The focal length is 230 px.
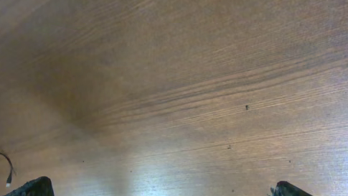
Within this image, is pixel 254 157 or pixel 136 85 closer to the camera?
pixel 254 157

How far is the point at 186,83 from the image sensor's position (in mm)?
369

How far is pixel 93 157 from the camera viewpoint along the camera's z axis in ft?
1.570

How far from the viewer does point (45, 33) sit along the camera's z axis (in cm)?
46.4

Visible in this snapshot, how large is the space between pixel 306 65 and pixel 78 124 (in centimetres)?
41.8

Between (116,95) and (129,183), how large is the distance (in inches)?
7.01

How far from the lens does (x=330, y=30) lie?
287mm

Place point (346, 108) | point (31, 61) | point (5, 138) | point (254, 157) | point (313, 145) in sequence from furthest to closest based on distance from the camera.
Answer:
point (5, 138) → point (31, 61) → point (254, 157) → point (313, 145) → point (346, 108)

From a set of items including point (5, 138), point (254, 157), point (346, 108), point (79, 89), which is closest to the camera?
point (346, 108)

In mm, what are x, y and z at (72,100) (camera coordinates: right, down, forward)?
(-210, 4, 471)

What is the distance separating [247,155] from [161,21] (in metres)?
0.243

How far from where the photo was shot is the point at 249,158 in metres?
0.353

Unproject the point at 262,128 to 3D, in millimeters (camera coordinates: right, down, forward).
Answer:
(127, 43, 337)

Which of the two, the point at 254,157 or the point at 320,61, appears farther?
the point at 254,157

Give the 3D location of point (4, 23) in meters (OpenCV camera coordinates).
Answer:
(-0.377, -0.165, 0.505)

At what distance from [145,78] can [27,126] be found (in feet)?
1.165

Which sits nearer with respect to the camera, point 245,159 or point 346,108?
point 346,108

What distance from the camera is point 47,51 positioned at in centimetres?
47.1

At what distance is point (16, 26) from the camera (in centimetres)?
49.2

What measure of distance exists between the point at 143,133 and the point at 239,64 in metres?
0.204

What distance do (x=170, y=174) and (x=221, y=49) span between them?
23.1 cm

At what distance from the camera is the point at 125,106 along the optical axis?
1.385 feet

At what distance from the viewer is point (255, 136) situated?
344 mm
